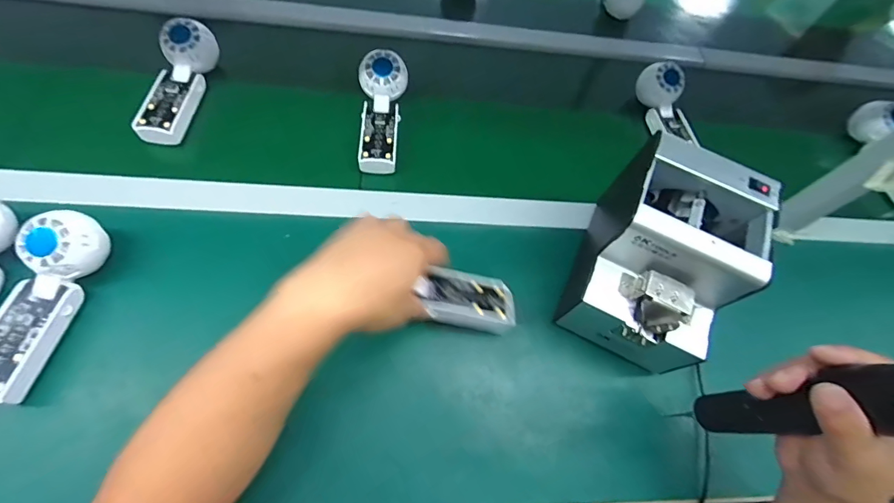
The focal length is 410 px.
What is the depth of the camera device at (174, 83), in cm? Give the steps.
Endpoints: (197, 20), (158, 145)
True size ≈ 16.1 cm
Size in the image = √((197 - 158)² + (145 - 20)²) = 131 px
Distance = focal length × true size / size in the image = 410 × 16.1 / 131 = 50.4 cm
